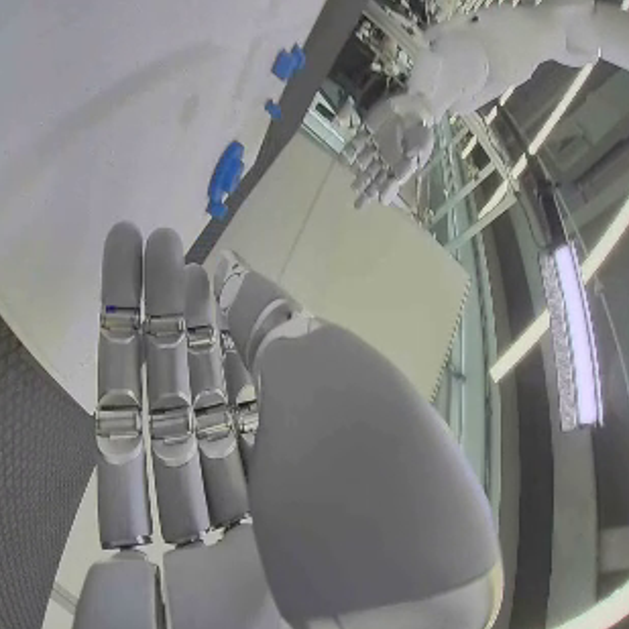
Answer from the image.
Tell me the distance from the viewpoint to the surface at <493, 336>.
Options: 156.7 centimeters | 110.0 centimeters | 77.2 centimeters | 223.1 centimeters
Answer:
223.1 centimeters
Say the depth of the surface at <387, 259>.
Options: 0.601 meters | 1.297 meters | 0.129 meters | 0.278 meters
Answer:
1.297 meters
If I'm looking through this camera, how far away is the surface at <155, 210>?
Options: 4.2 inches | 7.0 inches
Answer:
7.0 inches
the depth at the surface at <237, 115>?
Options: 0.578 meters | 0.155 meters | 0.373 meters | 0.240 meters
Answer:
0.240 meters
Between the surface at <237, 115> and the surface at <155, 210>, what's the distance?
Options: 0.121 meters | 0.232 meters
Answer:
0.121 meters
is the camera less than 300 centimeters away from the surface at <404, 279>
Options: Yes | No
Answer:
Yes
